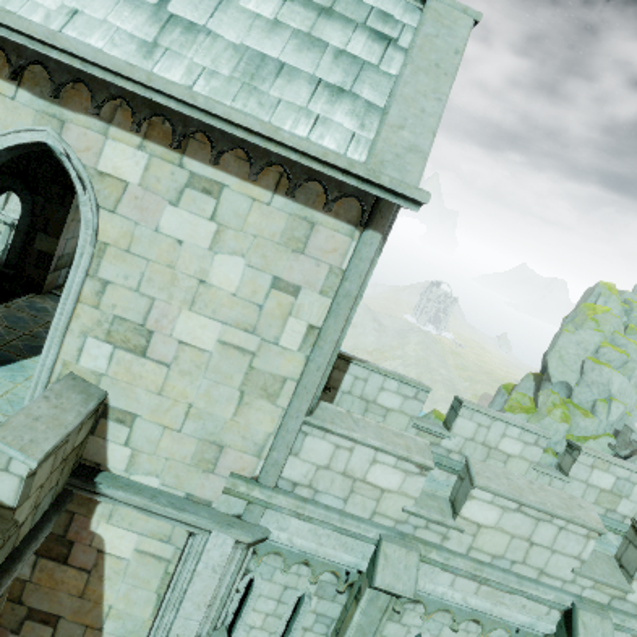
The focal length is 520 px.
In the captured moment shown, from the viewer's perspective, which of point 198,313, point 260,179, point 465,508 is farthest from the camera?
point 465,508

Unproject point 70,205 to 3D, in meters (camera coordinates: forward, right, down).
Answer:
(12.61, -5.93, -2.80)

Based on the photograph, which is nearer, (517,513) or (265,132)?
(265,132)

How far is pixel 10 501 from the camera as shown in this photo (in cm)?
623

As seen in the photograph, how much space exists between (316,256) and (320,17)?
11.0 feet

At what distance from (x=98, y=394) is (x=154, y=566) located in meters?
3.00

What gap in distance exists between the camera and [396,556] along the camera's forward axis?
8156mm

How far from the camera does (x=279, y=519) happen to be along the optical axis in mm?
8502

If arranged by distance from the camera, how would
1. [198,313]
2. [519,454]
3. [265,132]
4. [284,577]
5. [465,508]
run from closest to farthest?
1. [265,132]
2. [198,313]
3. [465,508]
4. [284,577]
5. [519,454]

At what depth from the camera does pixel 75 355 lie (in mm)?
7836

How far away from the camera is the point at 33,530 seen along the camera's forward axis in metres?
7.16

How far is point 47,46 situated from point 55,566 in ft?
24.9

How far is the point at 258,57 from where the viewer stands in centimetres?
656

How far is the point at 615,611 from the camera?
8.80m

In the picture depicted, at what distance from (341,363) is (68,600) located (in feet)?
20.2

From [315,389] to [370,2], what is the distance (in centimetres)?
574

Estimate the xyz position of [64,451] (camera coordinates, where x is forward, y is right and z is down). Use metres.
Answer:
(7.12, -3.26, 1.67)

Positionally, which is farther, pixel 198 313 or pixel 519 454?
pixel 519 454

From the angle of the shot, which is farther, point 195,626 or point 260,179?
point 195,626

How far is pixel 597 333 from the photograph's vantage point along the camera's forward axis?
46482 mm

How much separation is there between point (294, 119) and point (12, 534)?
5.95 metres

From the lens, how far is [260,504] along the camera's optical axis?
8324 millimetres

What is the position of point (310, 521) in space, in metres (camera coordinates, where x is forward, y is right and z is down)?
(8.40, -0.09, 3.07)
